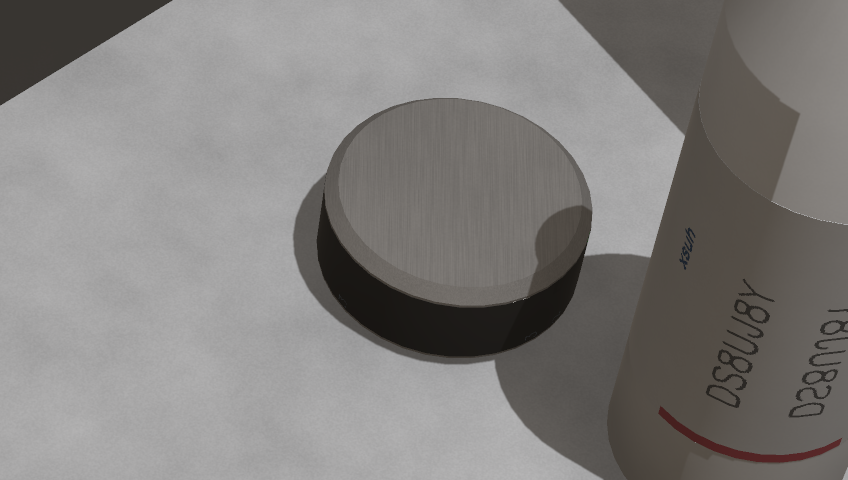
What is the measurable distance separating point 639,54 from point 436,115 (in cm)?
10.7

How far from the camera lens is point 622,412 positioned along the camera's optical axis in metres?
0.88

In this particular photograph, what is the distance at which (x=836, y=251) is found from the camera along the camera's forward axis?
771mm

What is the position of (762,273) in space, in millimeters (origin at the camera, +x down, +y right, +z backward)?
(9, 92, -785)

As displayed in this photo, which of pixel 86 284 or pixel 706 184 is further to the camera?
pixel 86 284

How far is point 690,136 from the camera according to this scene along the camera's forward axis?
0.79m

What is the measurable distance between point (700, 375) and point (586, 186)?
0.358ft

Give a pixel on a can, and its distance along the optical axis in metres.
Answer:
(453, 227), 0.896 metres

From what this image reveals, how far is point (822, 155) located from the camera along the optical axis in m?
0.74

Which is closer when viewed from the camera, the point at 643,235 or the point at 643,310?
the point at 643,310

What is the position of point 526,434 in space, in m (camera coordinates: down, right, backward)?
(0.060, 0.032, -0.893)

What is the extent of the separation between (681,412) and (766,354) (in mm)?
45

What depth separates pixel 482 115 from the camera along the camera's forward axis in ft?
3.04

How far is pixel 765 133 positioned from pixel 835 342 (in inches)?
3.21

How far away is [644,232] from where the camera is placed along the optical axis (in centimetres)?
95.0

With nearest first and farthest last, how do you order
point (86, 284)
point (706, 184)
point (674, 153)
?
1. point (706, 184)
2. point (86, 284)
3. point (674, 153)

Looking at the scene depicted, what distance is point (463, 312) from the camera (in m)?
0.89

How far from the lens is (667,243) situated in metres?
0.82
